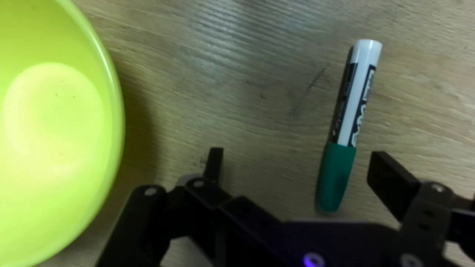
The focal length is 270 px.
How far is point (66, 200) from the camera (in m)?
0.186
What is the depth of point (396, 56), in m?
0.203
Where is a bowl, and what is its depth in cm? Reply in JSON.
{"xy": [61, 104], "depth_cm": 20.7}
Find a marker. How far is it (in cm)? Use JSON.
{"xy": [365, 51], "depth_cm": 18.6}
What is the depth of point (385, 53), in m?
0.203
